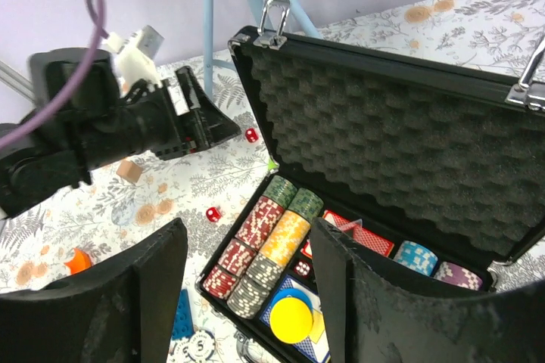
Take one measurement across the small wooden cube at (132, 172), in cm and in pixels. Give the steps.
Physical size ≈ 4.3 cm
Endpoints: (118, 165), (140, 176)
Size in the image = sqrt((140 - 118)^2 + (176 - 165)^2) = 25 px
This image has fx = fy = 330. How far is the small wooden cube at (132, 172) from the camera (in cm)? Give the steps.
Distance = focal length * physical size / size in the image = 330 * 4.3 / 25 = 56.8 cm
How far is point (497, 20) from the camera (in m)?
0.489
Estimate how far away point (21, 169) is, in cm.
28.1
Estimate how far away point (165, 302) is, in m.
0.111
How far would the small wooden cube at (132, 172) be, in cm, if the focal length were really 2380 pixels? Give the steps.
Distance = focal length * physical size / size in the image = 2380 * 4.3 / 25 = 409.4 cm
